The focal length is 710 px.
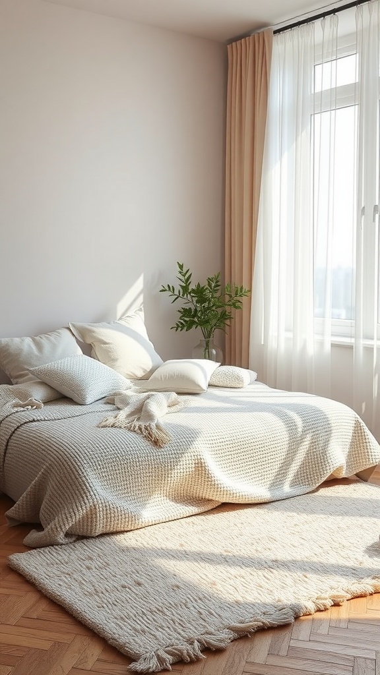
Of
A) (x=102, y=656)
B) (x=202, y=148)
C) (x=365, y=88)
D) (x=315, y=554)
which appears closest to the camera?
(x=102, y=656)

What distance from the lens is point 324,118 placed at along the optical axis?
4.38 m

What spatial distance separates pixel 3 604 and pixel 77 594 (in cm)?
25

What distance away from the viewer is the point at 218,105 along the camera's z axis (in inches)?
199

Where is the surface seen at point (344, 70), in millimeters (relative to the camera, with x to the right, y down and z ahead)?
(950, -1642, 4352)

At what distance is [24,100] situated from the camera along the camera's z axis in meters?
4.17

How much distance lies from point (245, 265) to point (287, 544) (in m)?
2.50

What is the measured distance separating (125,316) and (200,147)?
136 centimetres

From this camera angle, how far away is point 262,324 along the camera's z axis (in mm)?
4871

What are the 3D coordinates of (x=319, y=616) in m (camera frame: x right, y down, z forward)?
(0.42, 0.91, 2.31)

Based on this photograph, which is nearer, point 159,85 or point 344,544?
point 344,544

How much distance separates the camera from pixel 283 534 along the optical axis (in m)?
2.91

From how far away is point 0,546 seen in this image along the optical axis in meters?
2.84

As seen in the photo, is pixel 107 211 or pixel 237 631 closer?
pixel 237 631

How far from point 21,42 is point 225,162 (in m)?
1.65

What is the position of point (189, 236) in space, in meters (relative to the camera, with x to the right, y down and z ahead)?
(0.00, -0.71, 5.00)

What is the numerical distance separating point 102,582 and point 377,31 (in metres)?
3.32

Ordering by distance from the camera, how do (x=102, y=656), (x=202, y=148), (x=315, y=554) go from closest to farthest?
(x=102, y=656) → (x=315, y=554) → (x=202, y=148)

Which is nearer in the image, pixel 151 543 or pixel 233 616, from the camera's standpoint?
pixel 233 616

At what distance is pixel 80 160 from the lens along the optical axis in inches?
175

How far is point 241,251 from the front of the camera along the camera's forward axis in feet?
16.4

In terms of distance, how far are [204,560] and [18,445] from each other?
1.02 meters

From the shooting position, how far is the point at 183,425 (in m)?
3.24
